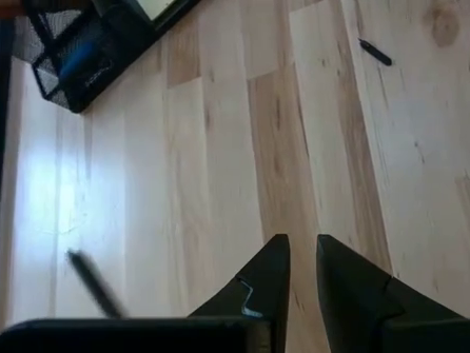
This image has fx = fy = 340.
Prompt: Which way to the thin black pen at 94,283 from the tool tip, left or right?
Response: The thin black pen at 94,283? left.

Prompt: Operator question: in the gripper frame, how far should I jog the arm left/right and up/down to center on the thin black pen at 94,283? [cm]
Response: Shift 18 cm to the left and 13 cm down.

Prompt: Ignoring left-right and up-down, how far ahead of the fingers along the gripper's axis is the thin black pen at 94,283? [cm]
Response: Approx. 16 cm.

